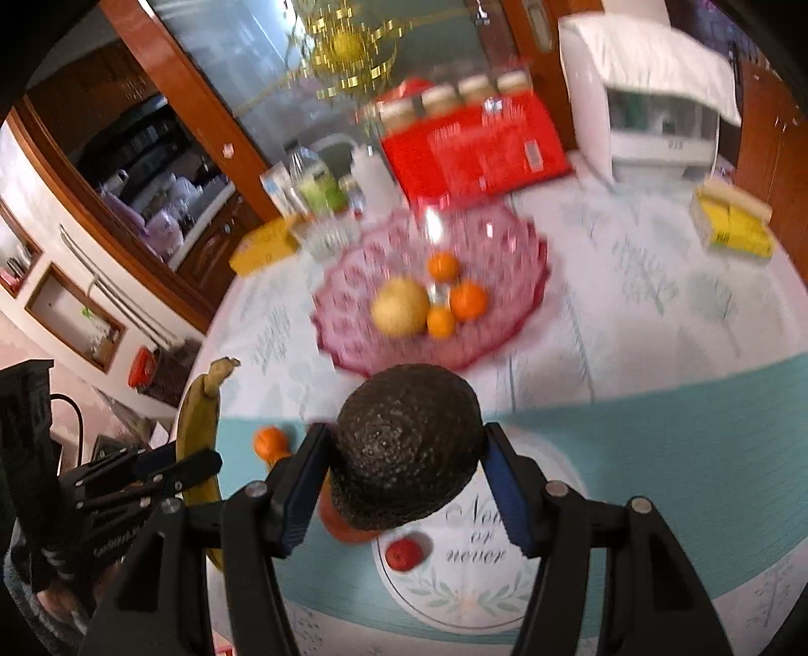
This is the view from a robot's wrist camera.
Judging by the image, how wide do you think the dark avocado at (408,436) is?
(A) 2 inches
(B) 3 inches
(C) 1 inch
A
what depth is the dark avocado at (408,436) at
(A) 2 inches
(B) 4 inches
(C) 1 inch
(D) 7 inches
B
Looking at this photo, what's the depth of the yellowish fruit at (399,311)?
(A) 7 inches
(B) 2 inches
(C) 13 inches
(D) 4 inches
C
